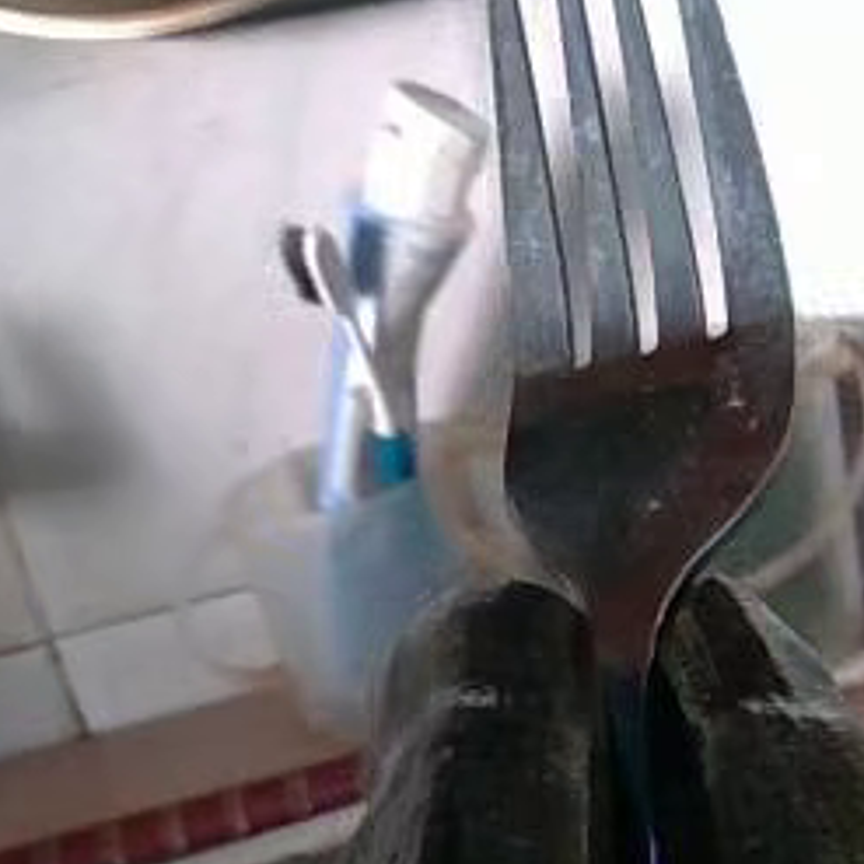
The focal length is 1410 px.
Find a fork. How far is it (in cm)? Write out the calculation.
Pixel: (638, 456)
Endpoints: (507, 439), (786, 428)
Size in pixels = sqrt((786 - 507)**2 + (439 - 428)**2) = 279 px
Actual size ~ 2.2 cm
Depth = focal length * actual size / size in pixels = 1410 * 2.2 / 279 = 11.1 cm
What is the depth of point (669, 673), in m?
0.086
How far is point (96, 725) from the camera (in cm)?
49.0
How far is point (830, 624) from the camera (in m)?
0.396
